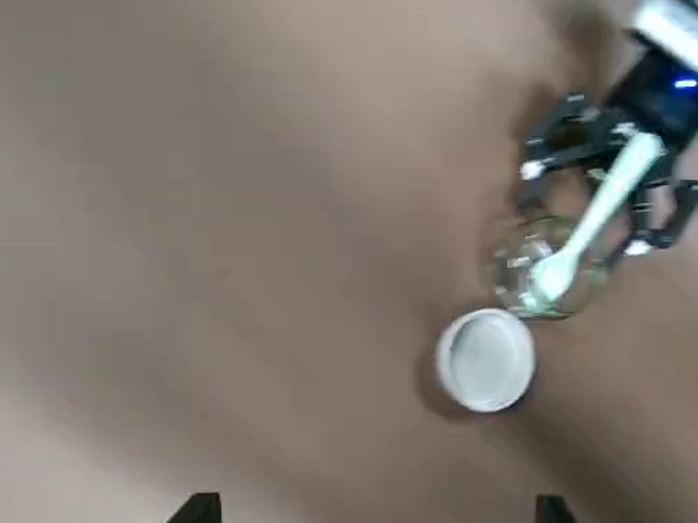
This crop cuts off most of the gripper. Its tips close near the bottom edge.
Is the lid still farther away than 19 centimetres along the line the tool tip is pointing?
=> Yes
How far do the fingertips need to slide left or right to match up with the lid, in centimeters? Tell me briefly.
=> 6.7 centimetres to the right or so.
